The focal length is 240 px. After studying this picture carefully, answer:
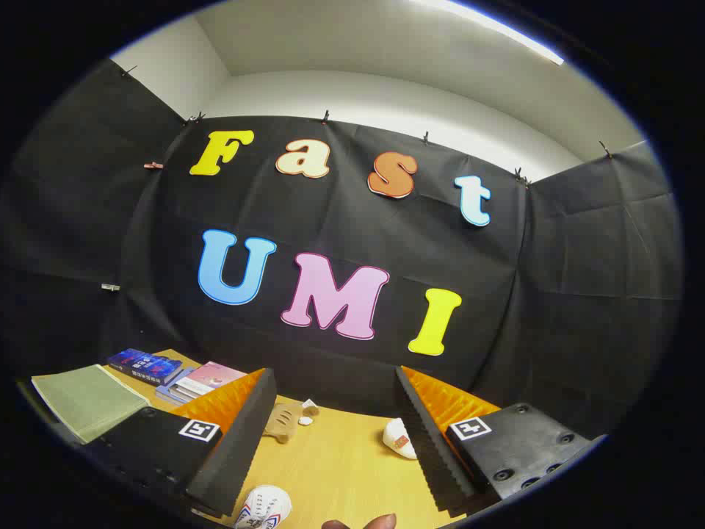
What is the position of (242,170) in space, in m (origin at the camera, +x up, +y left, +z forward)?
(0.538, 0.528, 1.011)

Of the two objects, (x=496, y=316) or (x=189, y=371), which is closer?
(x=189, y=371)

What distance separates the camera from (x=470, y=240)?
3.300ft

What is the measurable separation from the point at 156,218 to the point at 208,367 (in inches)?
38.03

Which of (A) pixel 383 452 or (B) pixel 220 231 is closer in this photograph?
(A) pixel 383 452

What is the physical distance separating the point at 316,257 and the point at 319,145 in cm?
64.2

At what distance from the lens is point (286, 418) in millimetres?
534

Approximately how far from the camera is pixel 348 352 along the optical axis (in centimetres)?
87.8

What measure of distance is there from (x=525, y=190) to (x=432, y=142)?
2.168ft

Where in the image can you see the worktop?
[340,469]

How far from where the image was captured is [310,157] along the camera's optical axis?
1023mm

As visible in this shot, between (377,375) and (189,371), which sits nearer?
(189,371)

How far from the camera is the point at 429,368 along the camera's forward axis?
35.05 inches

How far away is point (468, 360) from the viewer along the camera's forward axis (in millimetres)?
916

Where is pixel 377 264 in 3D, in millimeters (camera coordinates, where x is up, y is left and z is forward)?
(2, -97, 943)

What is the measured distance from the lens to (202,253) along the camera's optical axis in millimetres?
943

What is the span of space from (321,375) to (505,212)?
127.0 cm

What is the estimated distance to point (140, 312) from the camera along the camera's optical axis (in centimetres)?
87.6
